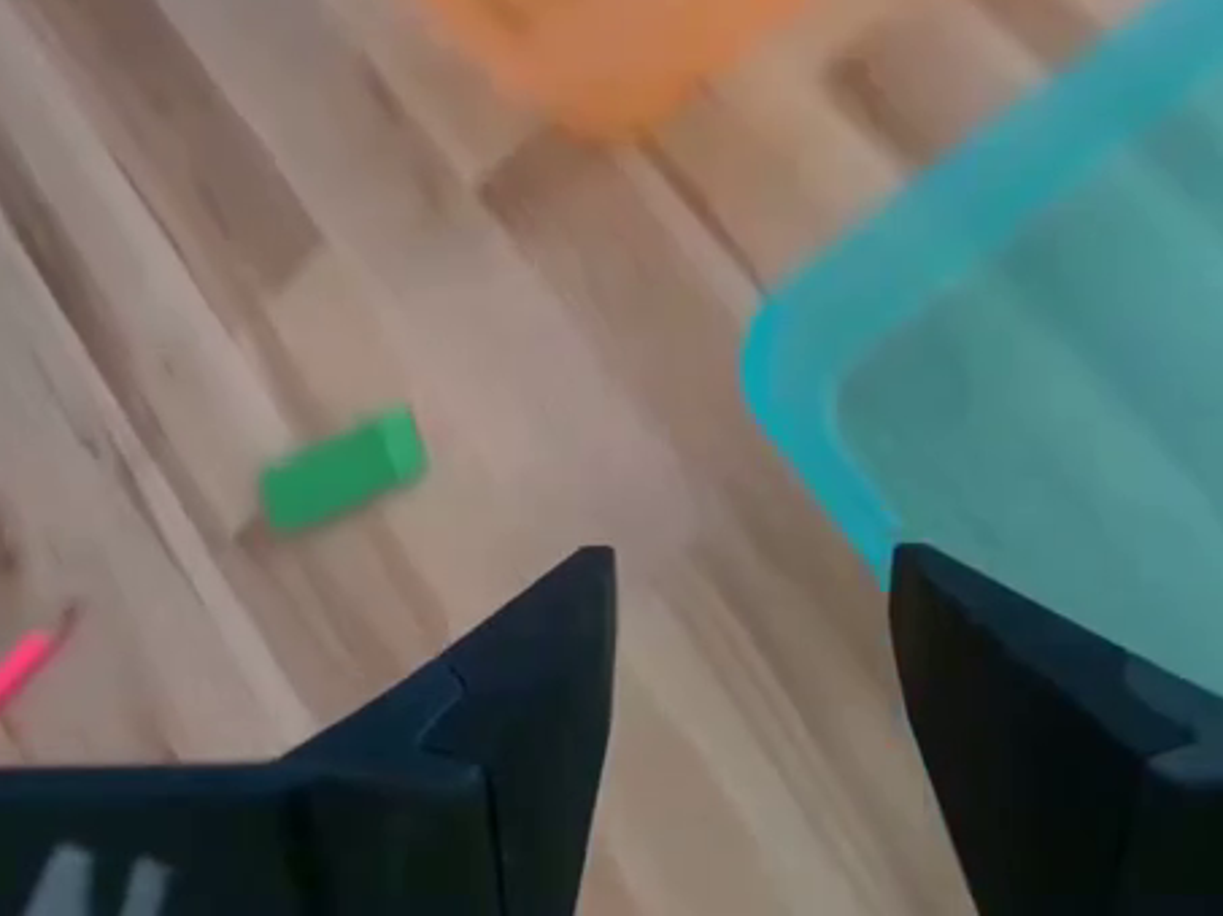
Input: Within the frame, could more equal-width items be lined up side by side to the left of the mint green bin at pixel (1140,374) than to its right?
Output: yes
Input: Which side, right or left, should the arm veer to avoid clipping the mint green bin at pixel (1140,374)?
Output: left
